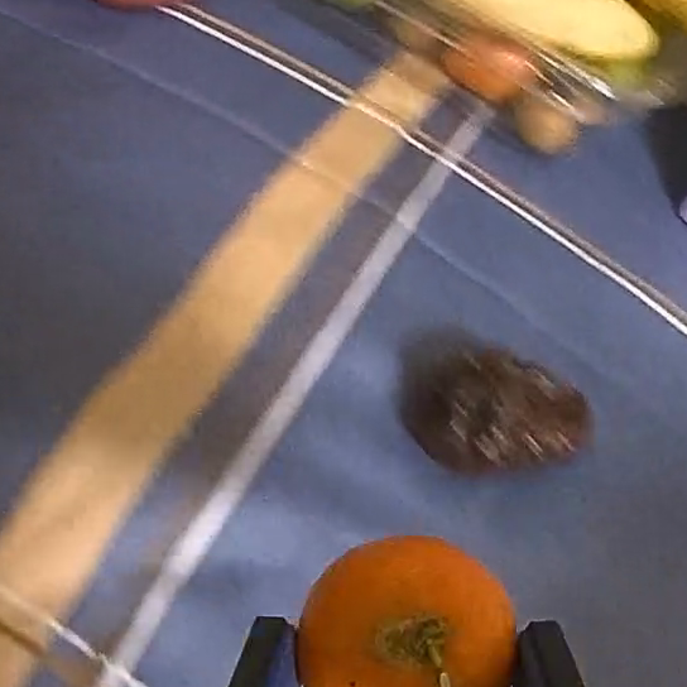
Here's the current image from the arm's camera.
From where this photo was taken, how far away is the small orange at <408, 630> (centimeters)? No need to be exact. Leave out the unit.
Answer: 11
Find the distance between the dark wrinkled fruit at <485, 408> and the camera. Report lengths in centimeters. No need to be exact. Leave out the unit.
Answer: 22
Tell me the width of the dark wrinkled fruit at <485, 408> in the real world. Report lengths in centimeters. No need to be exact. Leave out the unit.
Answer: 4
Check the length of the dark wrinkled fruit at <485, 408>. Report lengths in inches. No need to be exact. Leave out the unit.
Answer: 2
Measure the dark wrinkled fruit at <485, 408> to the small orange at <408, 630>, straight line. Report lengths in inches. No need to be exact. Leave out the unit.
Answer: 5
